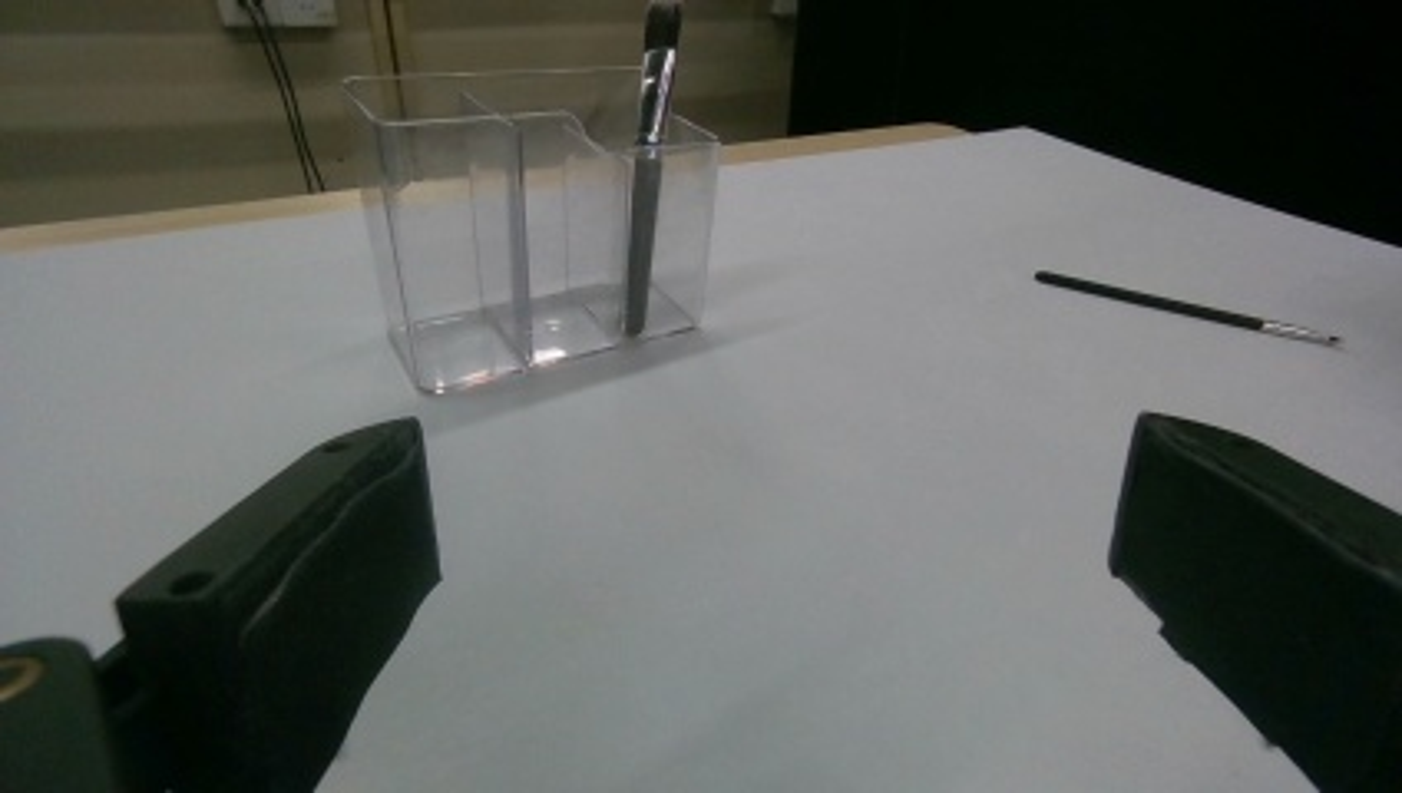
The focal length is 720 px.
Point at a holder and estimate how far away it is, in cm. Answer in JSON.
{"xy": [530, 232], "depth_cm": 25.5}
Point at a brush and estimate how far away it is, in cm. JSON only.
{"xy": [1185, 308], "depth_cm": 38.3}
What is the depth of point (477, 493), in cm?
23.3
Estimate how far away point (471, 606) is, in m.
0.197
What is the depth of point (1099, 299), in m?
0.390
